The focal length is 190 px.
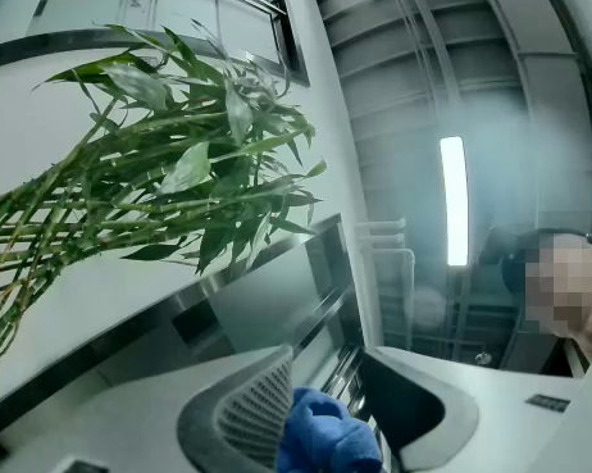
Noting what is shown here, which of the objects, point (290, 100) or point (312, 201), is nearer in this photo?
point (312, 201)

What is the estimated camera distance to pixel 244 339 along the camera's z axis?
3.582ft

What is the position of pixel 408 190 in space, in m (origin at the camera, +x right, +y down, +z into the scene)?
(1.234, -0.544, 1.921)

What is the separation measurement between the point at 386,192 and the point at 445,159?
811 millimetres

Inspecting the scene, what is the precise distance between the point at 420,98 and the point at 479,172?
97.5 centimetres

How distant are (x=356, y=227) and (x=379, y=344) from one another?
76.90 inches

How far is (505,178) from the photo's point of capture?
47.08 inches

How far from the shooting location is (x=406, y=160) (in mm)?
1832

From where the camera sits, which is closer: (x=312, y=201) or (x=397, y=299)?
(x=312, y=201)

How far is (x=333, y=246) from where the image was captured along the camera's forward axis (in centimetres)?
174.4

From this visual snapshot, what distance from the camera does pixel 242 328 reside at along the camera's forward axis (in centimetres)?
109.8

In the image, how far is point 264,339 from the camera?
119.7 centimetres

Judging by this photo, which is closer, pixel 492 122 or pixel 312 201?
pixel 312 201

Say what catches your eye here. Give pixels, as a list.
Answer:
- cloth (320, 439)
- plant (167, 181)

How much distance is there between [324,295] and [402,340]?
191.6 centimetres

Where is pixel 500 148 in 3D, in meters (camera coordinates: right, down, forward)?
(1.881, -0.921, 1.152)

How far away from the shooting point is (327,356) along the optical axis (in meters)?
1.670

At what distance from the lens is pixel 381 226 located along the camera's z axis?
182.7 cm
